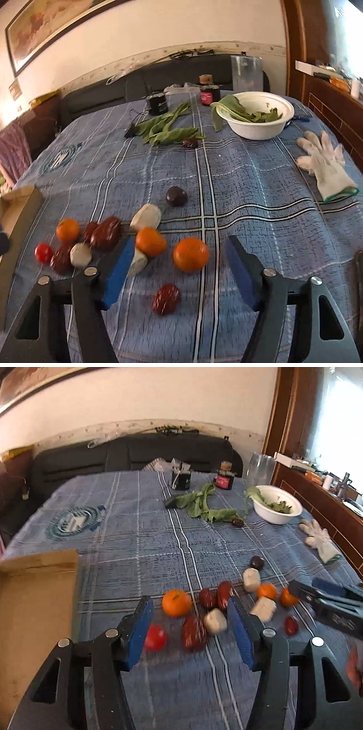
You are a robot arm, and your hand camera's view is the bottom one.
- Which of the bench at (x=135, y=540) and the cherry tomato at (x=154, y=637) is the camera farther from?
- The bench is further away.
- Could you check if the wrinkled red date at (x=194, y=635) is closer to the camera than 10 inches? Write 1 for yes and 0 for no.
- 1
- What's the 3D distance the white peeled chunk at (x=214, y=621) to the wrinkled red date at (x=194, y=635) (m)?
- Just about 0.030 metres.
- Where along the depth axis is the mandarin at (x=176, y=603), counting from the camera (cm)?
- Close to 19.2 centimetres.
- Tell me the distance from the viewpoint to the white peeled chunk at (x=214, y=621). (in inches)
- Maybe 7.0 inches.
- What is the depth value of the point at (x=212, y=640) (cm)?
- Maybe 18.1 centimetres.
